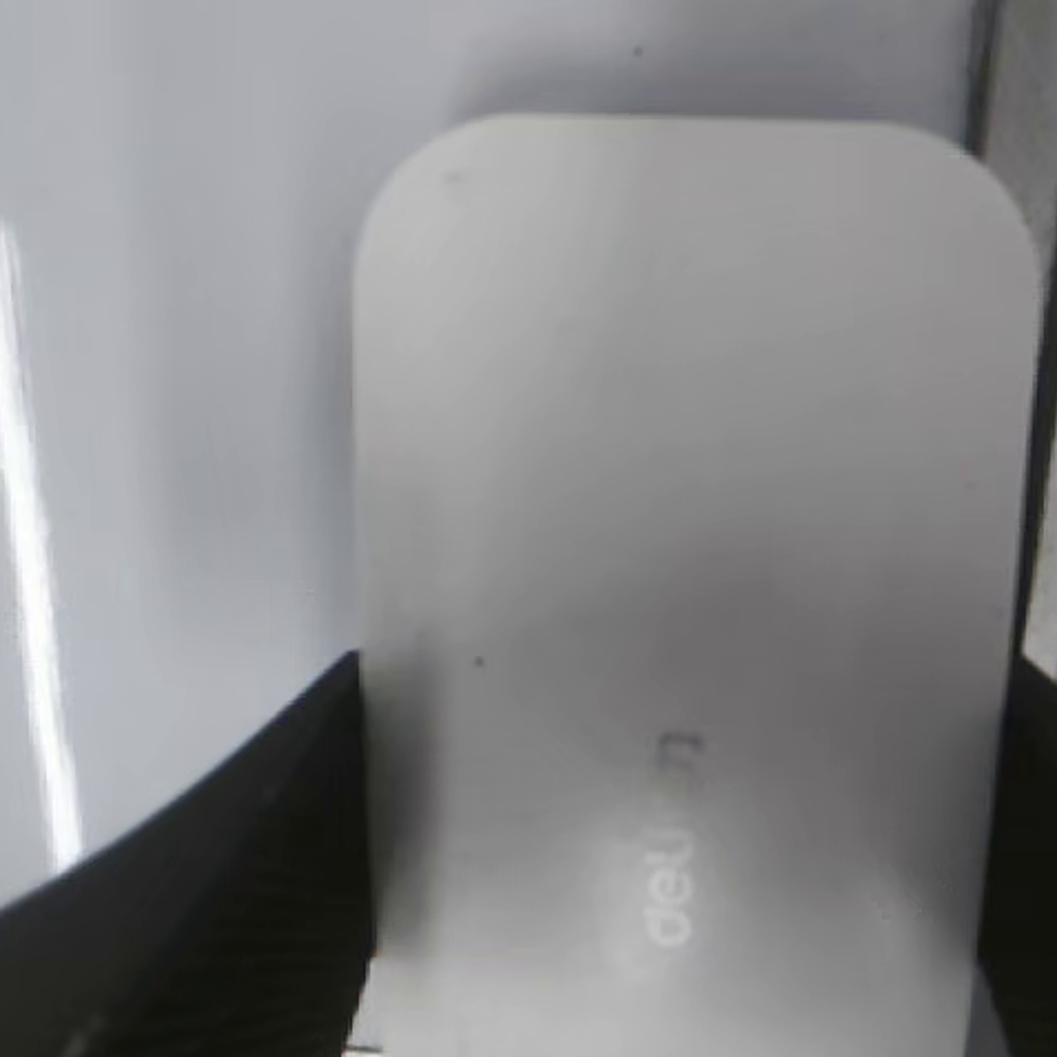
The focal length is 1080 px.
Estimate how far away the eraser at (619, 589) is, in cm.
10.1
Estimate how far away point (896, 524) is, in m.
0.10
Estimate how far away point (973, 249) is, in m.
0.10
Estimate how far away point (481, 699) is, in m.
0.10
